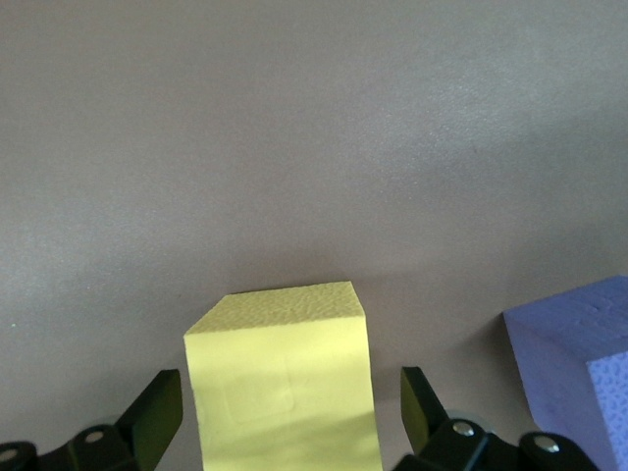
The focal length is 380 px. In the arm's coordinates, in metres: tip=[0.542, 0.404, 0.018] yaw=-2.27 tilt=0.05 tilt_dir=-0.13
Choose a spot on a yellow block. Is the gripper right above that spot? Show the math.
Yellow block: at (283, 378)
Going straight down, the gripper lands at: (291, 375)
Error right in the picture ≈ 0.001 m
Error up in the picture ≈ 0.018 m
Picture right, in the arm's axes = (cos(yaw), sin(yaw)) = (cos(-2.27), sin(-2.27)) = (-0.644, -0.765)
Picture up, in the arm's axes = (-sin(yaw), cos(yaw)) = (0.765, -0.644)
Move = error right × picture right + error up × picture up = 0.001 × (-0.644, -0.765) + 0.018 × (0.765, -0.644) = (0.013, -0.012) m
Target = tip + move = (0.542, 0.404) + (0.013, -0.012) = (0.555, 0.392) m
Length of the move = √(0.013² + (-0.012)²) = 0.018 m
Lined up (within 0.02 m)? 0.018 < 0.02, so yes
